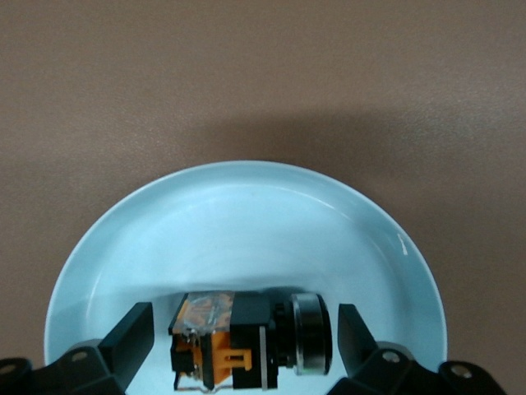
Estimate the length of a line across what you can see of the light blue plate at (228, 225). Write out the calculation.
Physical size ≈ 16.4 cm
Edge pixels: (53, 292), (422, 257)
Apparent size = √((422 − 53)² + (292 − 257)²) = 371 px
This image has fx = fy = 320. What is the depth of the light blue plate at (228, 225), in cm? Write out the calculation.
Depth = focal length × physical size ÷ apparent size = 320 × 16.4 ÷ 371 = 14.1 cm
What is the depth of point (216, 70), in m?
0.147
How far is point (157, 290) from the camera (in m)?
0.156
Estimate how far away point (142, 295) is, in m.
0.157
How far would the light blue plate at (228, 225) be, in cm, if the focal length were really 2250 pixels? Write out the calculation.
Depth = focal length × physical size ÷ apparent size = 2250 × 16.4 ÷ 371 = 99.5 cm
